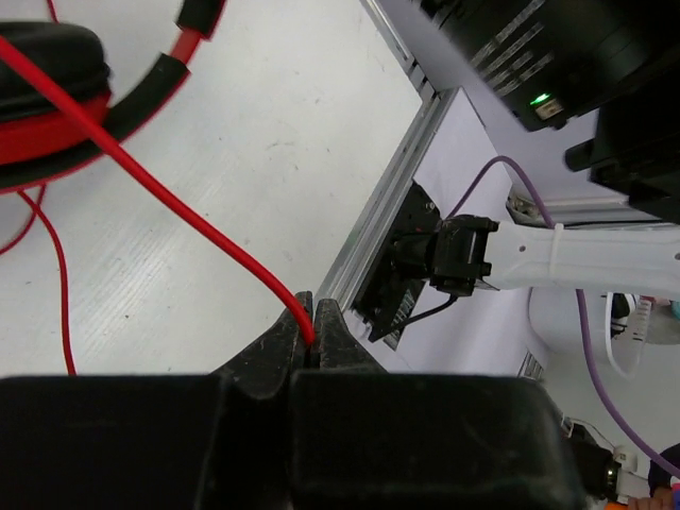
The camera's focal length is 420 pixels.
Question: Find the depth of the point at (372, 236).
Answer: 0.540 meters

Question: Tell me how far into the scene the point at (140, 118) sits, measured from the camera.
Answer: 0.180 meters

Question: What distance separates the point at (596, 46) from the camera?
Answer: 0.109 meters

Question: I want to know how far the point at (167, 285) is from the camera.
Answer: 0.364 meters

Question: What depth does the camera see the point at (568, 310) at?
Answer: 0.789 meters

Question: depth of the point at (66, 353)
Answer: 0.314 meters

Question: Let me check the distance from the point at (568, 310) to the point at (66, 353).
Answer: 0.808 meters

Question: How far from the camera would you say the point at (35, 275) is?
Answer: 0.300 meters

